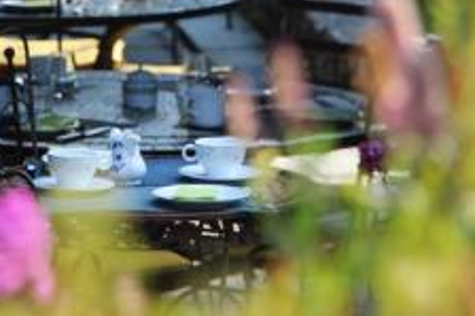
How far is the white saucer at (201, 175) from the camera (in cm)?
728.1
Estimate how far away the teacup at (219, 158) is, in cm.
730.0
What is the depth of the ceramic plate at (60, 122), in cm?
829.0
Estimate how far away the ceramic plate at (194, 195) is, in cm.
694.1
